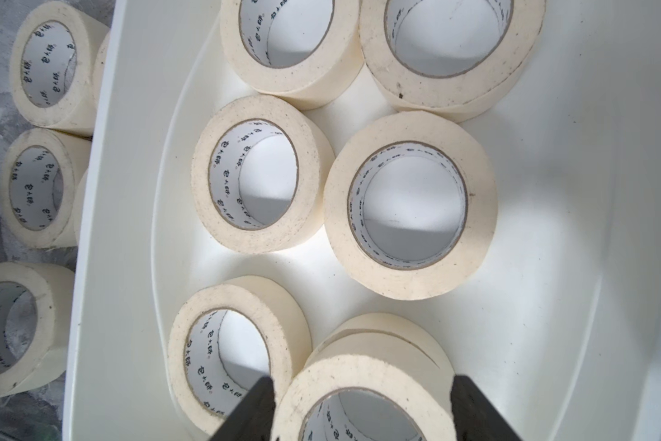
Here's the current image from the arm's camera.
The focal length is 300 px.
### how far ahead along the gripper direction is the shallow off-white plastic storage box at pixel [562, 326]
0.092 m

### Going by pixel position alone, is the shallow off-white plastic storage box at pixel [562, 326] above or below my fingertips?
above

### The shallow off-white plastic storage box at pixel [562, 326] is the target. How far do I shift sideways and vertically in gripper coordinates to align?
right by 0.131 m; down by 0.062 m

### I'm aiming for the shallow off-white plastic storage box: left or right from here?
right

